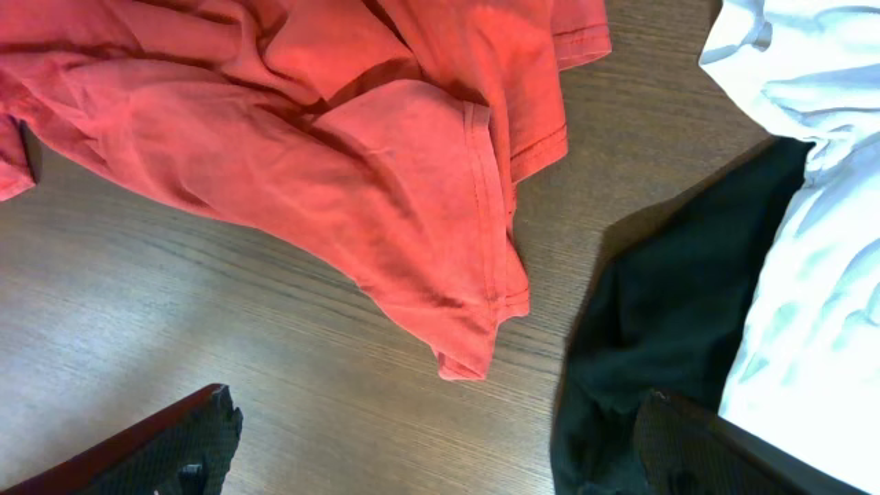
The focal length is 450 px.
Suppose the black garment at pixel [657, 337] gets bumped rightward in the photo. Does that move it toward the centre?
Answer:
no
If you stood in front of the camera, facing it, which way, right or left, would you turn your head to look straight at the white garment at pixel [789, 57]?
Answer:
left
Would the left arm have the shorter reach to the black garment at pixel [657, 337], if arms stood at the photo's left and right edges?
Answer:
no
